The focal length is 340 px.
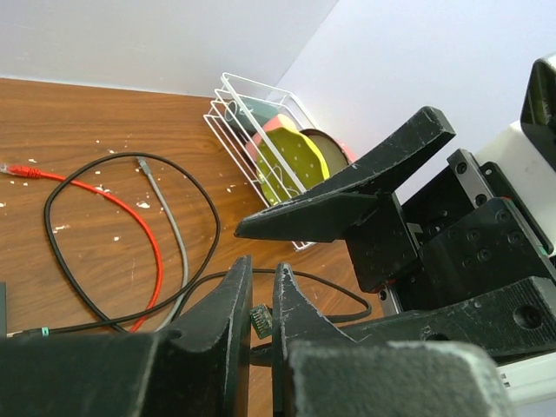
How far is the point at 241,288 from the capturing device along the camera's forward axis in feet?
0.364

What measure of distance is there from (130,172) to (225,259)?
0.211 metres

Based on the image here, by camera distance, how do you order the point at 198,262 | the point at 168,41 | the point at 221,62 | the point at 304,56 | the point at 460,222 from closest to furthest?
the point at 460,222 < the point at 198,262 < the point at 168,41 < the point at 221,62 < the point at 304,56

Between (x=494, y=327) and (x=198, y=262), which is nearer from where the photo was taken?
(x=494, y=327)

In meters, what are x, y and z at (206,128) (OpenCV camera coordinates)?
(-0.171, -0.184, 0.751)

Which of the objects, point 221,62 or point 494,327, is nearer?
point 494,327

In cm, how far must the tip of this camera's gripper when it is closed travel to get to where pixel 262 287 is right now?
44.4

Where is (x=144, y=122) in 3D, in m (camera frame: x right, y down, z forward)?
(-0.264, -0.167, 0.639)

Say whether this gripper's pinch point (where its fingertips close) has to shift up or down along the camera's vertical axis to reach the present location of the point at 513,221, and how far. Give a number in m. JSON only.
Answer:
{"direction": "up", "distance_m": 0.020}

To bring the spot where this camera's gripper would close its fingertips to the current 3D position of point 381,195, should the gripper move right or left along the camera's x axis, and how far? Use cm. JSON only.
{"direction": "right", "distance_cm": 6.3}

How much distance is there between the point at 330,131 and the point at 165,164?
464mm

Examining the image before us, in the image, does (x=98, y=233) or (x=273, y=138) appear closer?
(x=98, y=233)

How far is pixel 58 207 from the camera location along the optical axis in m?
0.445

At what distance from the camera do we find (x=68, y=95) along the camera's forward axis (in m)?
0.564

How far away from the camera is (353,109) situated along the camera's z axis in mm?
851

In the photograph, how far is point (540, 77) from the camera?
0.130m

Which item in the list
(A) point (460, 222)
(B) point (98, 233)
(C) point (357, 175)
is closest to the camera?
(A) point (460, 222)

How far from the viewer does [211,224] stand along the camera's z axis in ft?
1.941

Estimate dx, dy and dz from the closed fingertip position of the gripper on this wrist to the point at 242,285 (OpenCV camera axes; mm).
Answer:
(-6, 1, -33)

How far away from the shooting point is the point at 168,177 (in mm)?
595

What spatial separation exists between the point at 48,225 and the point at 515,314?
47.9 centimetres

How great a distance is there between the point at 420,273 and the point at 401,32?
737 millimetres

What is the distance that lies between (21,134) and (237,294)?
1.739 feet

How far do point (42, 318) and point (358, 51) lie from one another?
809 millimetres

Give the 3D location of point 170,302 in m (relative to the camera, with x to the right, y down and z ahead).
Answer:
(-0.155, 0.126, 0.463)

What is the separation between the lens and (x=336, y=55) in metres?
0.849

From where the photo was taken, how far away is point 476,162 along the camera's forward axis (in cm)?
16.8
